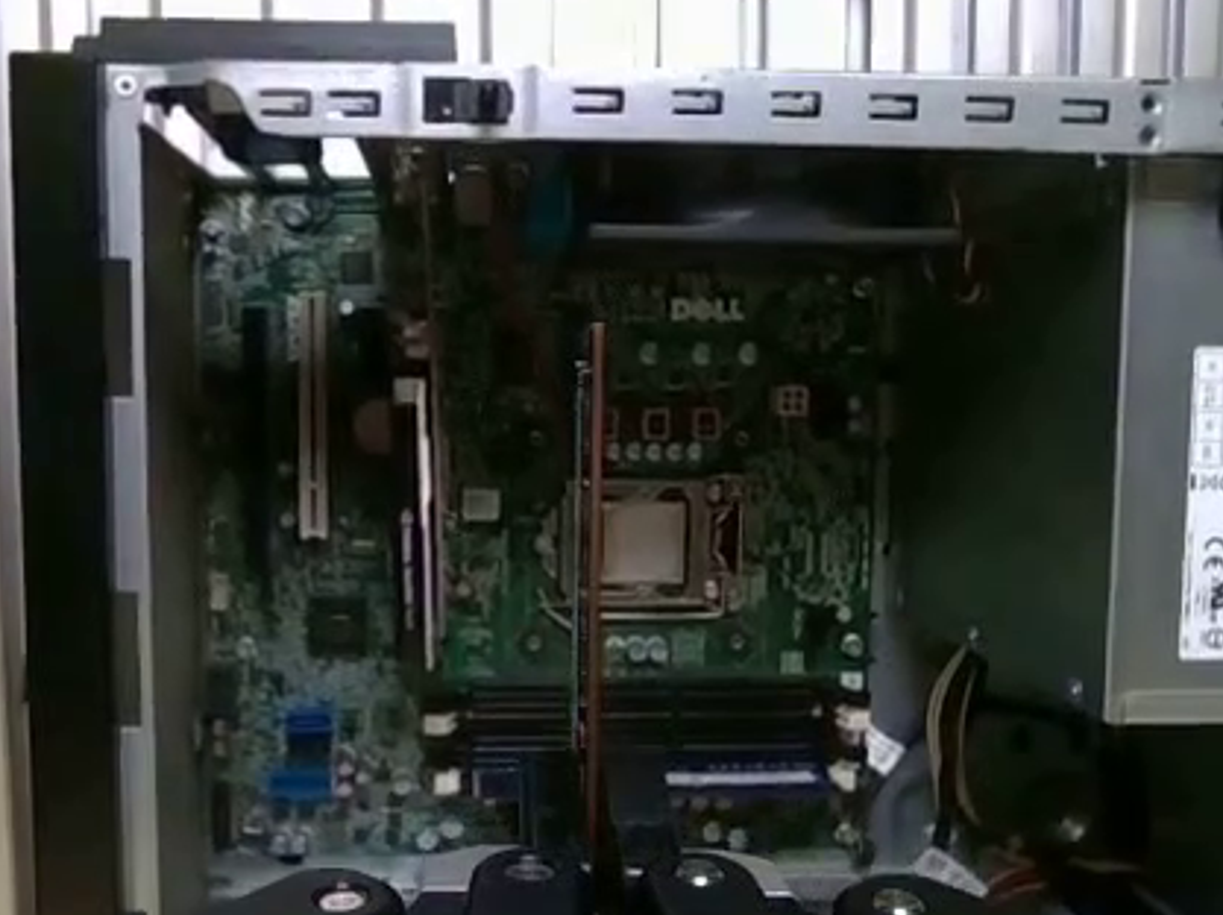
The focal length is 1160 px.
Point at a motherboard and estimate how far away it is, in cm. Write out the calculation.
Position in the image: (347, 614)
Edges: (206, 519), (871, 507)
Size in the image = √((871 − 206)² + (519 − 507)²) = 665 px
Actual size ≈ 24.3 cm
Distance = focal length × actual size / size in the image = 1160 × 24.3 / 665 = 42.4 cm
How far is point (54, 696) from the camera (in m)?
0.264
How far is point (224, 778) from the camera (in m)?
0.425
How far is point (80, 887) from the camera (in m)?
0.269
